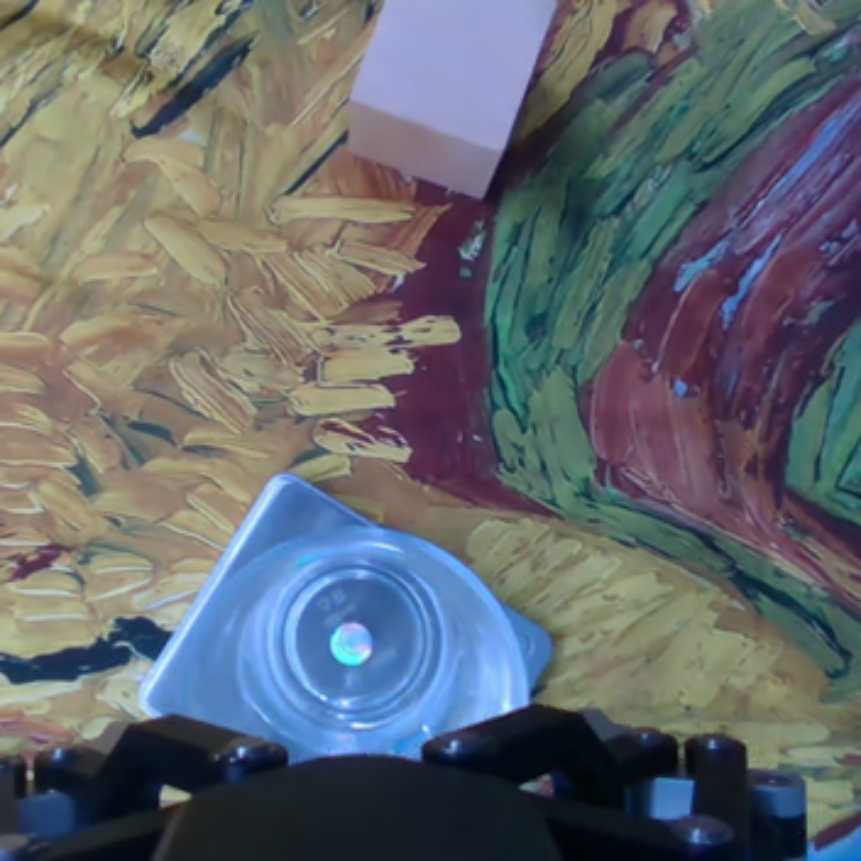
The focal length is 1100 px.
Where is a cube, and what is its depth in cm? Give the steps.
Location: (461, 28)
Endpoints: (368, 46), (522, 101)
Span in the image = sqrt((522 - 368)**2 + (101 - 46)**2) = 164 px
Physical span ~ 5.8 cm
Distance from the camera = focal length * physical span / span in the image = 1100 * 5.8 / 164 = 38.9 cm
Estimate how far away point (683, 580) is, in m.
0.433
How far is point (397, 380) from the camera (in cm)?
43.9
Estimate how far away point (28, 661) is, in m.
0.428
